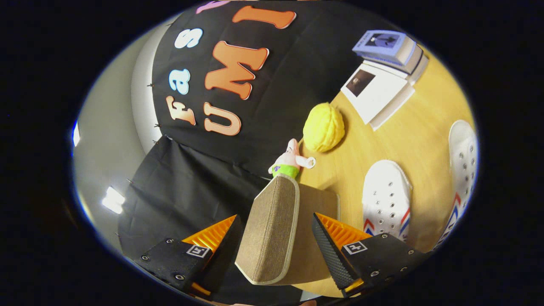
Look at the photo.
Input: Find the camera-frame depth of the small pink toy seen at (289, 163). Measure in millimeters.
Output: 560 millimeters
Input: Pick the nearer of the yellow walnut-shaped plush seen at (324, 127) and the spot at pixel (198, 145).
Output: the yellow walnut-shaped plush seen at (324, 127)
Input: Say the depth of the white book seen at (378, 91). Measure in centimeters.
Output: 23.2 centimeters
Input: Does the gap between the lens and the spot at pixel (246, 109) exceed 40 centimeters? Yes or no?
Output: yes
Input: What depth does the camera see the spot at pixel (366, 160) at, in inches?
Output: 10.7 inches
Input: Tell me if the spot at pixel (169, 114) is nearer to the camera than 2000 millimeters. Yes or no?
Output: yes
